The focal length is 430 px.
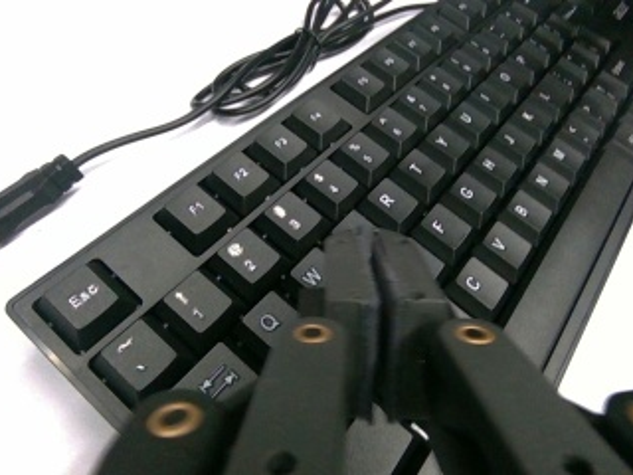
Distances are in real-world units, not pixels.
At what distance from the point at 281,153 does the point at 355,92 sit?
0.148 ft

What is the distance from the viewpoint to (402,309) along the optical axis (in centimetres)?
7.5

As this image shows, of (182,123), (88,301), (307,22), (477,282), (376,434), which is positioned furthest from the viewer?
(307,22)

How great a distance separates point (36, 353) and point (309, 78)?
0.15 metres

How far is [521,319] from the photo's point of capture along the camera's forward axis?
0.13 meters

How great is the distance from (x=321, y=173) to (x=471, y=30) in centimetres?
12.9

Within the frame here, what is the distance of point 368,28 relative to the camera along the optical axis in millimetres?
221

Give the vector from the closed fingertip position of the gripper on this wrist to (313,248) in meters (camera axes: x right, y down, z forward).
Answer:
(-0.014, -0.004, 0.015)

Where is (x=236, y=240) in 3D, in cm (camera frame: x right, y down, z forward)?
(-2.3, 0.1, 12.6)

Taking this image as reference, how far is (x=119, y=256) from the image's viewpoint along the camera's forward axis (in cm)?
12.2

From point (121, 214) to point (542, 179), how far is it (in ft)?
0.51

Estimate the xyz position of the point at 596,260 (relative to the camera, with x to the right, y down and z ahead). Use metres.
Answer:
(0.099, 0.008, 0.148)

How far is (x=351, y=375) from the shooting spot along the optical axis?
0.221 ft

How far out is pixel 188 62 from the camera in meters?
0.19

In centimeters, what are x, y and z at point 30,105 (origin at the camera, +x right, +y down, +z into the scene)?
(-11.1, -5.1, 16.9)

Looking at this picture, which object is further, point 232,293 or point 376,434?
point 232,293

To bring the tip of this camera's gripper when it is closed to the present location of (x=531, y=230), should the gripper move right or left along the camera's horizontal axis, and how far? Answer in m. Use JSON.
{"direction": "right", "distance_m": 0.061}

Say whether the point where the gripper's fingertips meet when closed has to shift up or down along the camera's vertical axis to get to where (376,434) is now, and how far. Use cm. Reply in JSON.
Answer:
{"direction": "down", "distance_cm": 3.4}

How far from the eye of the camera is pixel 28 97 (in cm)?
17.1

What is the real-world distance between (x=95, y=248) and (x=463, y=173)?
12.2 centimetres

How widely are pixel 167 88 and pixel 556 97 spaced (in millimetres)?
170

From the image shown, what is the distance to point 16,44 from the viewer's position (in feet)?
0.61

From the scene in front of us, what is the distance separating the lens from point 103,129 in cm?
16.8

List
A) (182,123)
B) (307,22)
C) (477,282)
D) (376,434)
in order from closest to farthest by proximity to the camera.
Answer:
(376,434) < (477,282) < (182,123) < (307,22)

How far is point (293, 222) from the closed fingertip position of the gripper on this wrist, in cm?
3.0

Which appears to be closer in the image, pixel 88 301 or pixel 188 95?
pixel 88 301

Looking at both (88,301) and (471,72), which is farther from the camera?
(471,72)
